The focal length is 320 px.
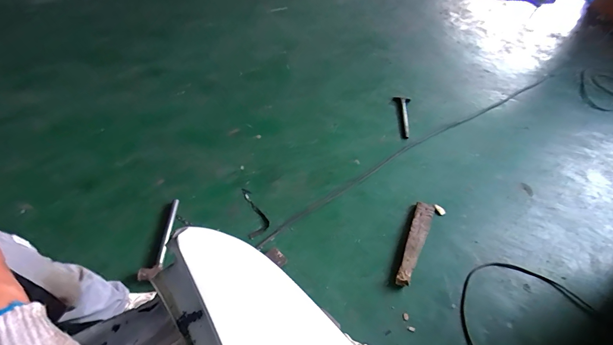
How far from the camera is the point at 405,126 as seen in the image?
1688mm

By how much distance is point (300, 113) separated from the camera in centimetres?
179.7

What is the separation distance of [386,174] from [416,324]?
2.135 feet

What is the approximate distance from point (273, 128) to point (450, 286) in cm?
110.5

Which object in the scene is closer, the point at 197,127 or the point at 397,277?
the point at 397,277

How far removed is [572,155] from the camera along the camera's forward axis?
5.377 feet

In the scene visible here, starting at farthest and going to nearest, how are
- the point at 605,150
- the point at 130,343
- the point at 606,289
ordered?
the point at 605,150 > the point at 606,289 > the point at 130,343

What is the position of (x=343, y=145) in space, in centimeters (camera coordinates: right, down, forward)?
(18.8, -13.6, 162.0)

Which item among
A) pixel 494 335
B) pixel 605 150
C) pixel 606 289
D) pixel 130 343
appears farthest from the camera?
pixel 605 150

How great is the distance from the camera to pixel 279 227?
126.7 cm

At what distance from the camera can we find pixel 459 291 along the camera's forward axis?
121.3 cm

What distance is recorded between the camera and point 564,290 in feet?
4.15

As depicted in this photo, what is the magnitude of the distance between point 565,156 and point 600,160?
0.18 metres

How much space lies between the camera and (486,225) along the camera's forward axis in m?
1.39

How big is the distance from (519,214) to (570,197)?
27.5cm

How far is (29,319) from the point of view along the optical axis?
0.911 ft

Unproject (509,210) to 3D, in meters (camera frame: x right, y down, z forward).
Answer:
(0.913, 0.170, 1.448)

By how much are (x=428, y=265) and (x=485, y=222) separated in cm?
37.2

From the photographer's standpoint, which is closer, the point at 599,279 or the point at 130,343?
the point at 130,343

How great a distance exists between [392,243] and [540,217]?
70.7 cm

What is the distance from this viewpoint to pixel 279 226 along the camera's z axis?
127.6 centimetres

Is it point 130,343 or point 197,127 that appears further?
point 197,127

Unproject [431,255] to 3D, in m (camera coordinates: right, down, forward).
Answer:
(0.492, 0.326, 1.264)
